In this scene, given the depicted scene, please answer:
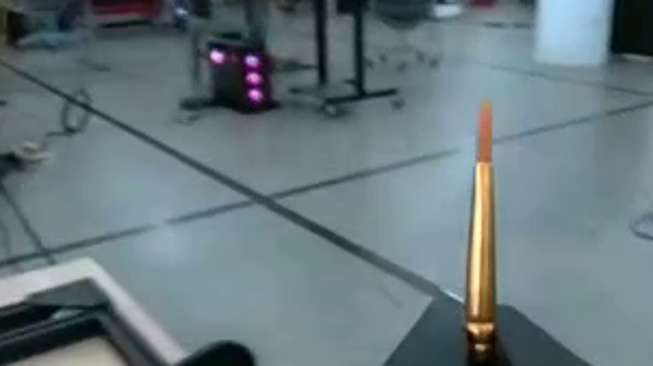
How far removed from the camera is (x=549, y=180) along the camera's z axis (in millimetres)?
3625

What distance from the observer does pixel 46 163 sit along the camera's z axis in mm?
4089

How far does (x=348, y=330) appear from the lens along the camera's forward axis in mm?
2319

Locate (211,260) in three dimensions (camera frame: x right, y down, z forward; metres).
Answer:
(-0.443, 0.311, 2.836)

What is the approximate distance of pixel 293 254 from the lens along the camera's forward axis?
2.878 metres

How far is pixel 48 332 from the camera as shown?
641mm

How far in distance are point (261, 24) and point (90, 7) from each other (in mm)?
2112

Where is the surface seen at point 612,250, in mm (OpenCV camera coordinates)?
(1205, 282, 2841)

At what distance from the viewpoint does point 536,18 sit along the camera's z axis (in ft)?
20.076

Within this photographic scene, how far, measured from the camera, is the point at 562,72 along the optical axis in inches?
235.62

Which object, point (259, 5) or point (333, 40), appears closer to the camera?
point (259, 5)

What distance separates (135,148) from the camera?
14.212ft

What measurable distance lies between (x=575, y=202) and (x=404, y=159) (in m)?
1.046

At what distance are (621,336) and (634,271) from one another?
51.8 centimetres

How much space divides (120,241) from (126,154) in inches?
50.92

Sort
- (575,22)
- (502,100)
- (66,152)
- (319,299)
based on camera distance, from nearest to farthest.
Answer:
1. (319,299)
2. (66,152)
3. (502,100)
4. (575,22)

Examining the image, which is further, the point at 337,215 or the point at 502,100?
the point at 502,100

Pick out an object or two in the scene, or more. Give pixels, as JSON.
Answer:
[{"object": "paintbrush", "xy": [478, 234]}]
